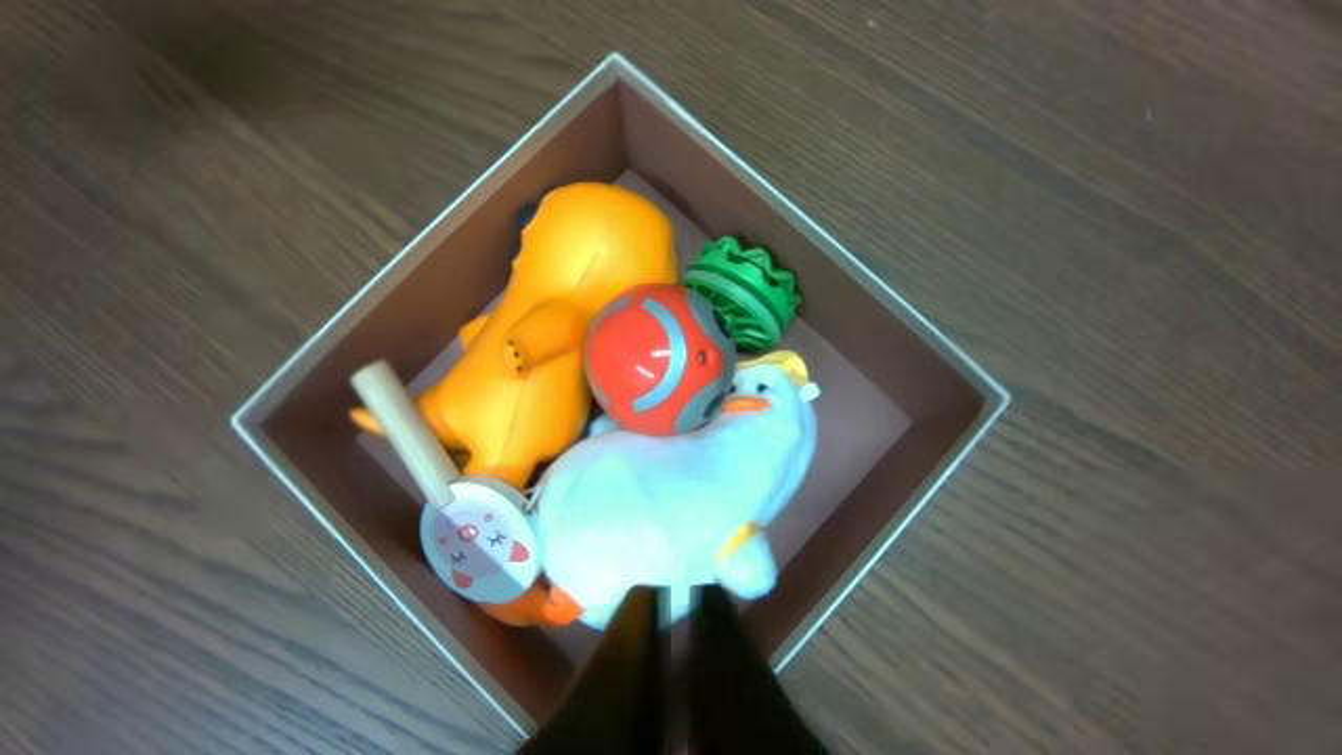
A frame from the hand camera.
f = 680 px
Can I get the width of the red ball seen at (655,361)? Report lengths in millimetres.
Roughly 52 millimetres.
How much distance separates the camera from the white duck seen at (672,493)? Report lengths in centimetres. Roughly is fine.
Its depth is about 24 centimetres.
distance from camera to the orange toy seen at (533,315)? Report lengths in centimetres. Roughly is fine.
The camera is 25 centimetres from the orange toy seen at (533,315).
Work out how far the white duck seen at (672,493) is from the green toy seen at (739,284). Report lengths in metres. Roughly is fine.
0.09 metres or so.
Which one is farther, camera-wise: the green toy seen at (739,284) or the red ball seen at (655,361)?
The green toy sits farther back.
